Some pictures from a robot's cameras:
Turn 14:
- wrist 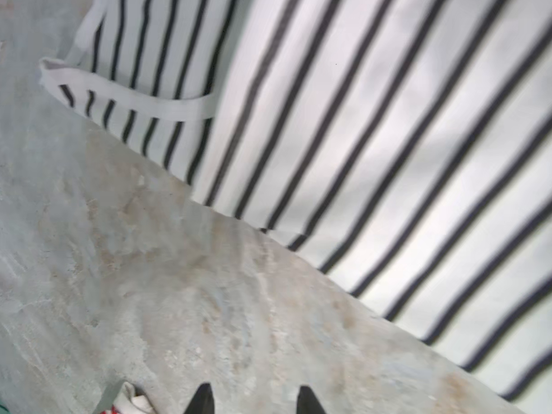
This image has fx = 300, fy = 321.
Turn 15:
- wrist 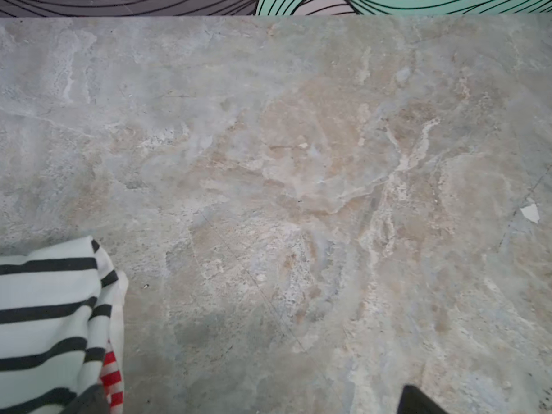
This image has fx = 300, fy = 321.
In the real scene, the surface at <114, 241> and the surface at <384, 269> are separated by 7.0 inches, point to point.
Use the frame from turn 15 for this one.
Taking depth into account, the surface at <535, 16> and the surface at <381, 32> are 11.8 inches apart.
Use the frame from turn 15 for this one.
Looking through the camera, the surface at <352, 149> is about 10.8 inches away.
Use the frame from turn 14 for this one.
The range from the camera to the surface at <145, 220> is 8.3 inches.
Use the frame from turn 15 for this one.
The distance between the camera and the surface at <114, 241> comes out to 7.4 inches.
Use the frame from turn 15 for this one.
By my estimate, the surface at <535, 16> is 20.7 inches from the camera.
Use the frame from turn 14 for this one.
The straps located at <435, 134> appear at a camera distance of 5.5 inches.
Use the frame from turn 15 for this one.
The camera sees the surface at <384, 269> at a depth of 8.3 inches.
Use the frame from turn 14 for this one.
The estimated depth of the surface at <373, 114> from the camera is 5.8 inches.
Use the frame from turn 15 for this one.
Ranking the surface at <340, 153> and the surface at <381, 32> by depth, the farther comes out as the surface at <381, 32>.
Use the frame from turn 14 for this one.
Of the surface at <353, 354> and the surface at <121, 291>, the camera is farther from the surface at <121, 291>.
